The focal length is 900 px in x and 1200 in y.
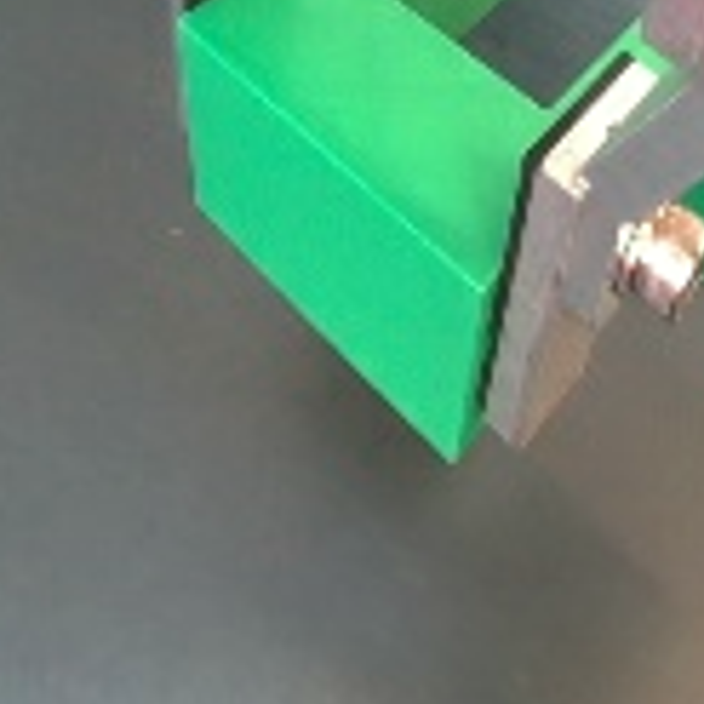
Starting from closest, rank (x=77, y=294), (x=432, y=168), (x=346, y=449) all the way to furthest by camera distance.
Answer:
(x=432, y=168)
(x=346, y=449)
(x=77, y=294)

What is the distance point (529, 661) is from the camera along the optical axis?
0.680ft

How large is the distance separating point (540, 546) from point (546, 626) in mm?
16

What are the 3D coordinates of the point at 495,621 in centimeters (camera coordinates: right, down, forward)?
(3.4, 4.8, 21.1)

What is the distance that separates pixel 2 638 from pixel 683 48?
176 mm

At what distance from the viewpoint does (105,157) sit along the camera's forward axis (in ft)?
0.905

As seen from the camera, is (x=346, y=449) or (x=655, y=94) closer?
(x=655, y=94)

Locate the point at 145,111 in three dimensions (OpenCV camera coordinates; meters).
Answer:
(-0.066, -0.057, 0.285)

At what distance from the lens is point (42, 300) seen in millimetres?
251

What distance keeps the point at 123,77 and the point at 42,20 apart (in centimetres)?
3.8

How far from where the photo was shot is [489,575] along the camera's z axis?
0.217 metres

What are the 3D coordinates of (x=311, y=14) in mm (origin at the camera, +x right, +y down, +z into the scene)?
(-7, -43, 156)

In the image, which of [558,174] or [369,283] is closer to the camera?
[558,174]

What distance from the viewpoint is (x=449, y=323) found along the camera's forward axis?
0.435 feet

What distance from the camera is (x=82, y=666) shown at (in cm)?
20.4

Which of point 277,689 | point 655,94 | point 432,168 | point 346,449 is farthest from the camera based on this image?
point 346,449

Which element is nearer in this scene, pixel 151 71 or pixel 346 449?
pixel 346 449

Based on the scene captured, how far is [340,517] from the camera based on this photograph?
0.731ft

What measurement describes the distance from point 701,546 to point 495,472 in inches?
2.02

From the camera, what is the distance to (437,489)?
0.745 ft

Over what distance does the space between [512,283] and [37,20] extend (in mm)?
232

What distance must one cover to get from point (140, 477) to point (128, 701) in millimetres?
44

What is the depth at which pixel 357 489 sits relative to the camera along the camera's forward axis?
0.743 ft
